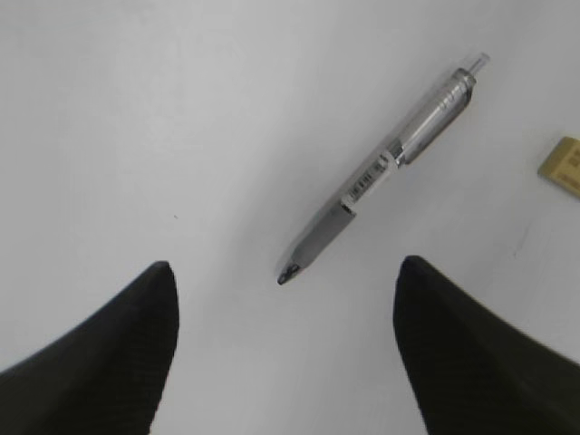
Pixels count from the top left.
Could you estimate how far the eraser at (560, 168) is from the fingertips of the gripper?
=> ~15.9 cm.
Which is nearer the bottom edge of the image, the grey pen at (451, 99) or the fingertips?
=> The fingertips.
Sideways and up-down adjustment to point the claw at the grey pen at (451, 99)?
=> 7.5 cm to the right; 3.2 cm up.
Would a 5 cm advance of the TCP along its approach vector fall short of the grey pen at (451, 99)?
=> Yes.
